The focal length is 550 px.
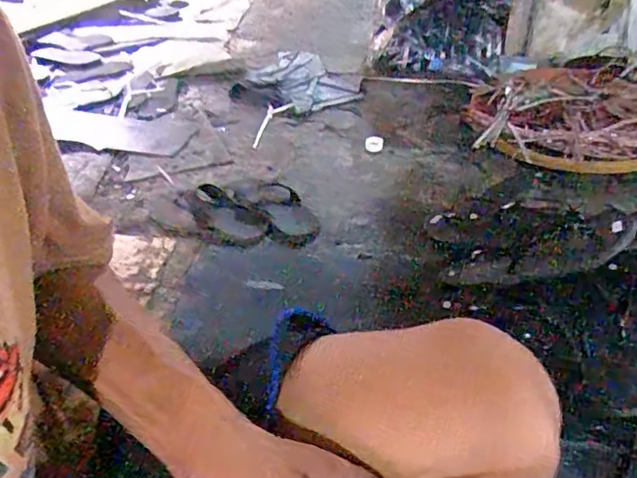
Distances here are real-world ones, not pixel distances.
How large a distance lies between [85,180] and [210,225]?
0.307 metres

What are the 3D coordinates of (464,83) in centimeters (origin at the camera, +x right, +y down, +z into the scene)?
(37.5, -40.1, 142.4)

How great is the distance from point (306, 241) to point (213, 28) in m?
1.307

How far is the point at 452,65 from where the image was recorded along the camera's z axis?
4.663 feet

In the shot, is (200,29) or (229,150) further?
(200,29)

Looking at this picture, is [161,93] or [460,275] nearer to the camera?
[460,275]

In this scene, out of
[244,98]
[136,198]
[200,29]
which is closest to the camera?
[136,198]

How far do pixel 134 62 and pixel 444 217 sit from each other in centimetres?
124.3

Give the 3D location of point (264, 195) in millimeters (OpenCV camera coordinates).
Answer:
(-106, -86, 1090)

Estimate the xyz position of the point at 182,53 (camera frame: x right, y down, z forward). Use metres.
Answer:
(-0.426, -0.581, 1.732)

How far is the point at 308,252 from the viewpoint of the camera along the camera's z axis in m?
1.008

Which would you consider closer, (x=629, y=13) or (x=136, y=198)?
(x=136, y=198)

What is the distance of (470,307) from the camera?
0.948 metres

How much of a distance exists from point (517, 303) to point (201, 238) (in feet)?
1.869

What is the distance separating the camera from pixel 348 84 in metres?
1.469

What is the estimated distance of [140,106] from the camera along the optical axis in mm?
1536

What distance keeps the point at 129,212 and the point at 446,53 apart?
2.848ft

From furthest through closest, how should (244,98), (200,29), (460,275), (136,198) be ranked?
(200,29) → (244,98) → (136,198) → (460,275)

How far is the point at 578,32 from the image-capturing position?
5.025 feet

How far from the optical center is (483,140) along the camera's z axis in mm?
1219

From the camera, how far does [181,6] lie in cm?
212.8

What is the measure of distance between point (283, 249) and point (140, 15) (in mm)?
1449

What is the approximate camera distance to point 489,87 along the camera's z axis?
4.420 feet
